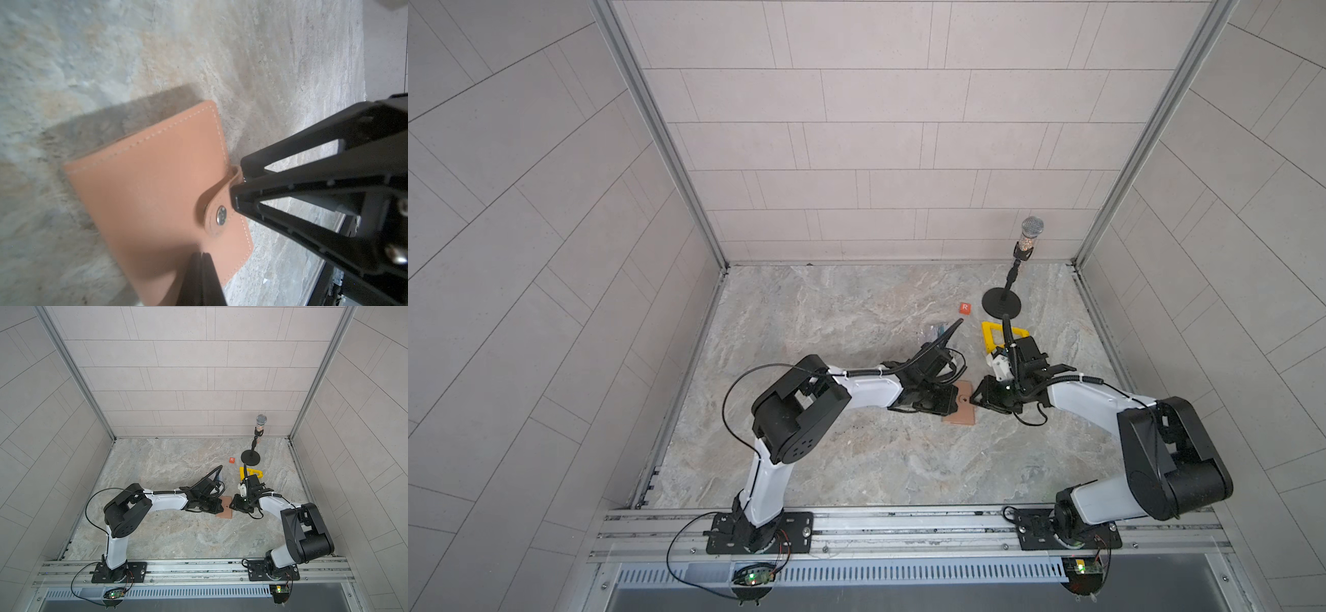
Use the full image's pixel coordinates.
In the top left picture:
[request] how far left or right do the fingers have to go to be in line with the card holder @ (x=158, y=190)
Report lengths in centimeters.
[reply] 1.9 centimeters to the left
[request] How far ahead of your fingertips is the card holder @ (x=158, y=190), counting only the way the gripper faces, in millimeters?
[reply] 9 millimeters
